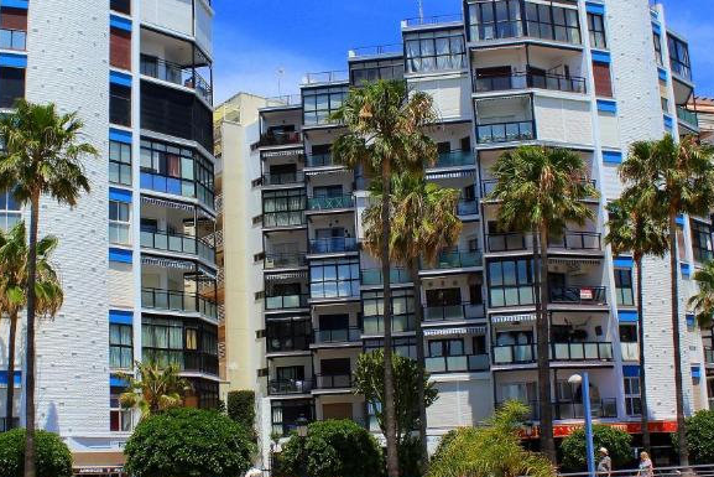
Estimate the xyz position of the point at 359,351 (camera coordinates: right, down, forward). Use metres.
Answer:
(0.12, 6.40, 62.20)

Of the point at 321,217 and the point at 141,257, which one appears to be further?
the point at 321,217

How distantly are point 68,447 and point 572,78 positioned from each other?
33.7 metres

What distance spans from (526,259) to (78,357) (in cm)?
2318

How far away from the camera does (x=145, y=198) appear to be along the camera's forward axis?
55910 mm

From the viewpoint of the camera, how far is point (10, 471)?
4269cm

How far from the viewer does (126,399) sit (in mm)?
50974

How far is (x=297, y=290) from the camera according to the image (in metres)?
66.6

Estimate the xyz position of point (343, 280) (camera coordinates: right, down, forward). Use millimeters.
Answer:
(-792, 2402, 62416)

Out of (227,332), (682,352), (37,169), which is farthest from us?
(227,332)

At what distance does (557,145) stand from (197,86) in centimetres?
2010

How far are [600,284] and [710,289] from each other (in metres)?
5.94

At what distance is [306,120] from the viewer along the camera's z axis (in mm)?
65983

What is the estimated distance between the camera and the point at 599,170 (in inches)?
2381

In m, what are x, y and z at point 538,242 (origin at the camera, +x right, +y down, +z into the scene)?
(8.96, 0.19, 54.75)

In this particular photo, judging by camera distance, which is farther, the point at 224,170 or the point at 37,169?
the point at 224,170

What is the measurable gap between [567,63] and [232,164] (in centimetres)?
2409

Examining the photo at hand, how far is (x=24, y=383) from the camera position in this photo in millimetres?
48111

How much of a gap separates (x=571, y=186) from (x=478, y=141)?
1066cm

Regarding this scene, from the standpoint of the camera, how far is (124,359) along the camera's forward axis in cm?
5271

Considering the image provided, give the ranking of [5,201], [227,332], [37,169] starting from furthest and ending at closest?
[227,332] → [5,201] → [37,169]

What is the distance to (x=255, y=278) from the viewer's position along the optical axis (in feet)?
234
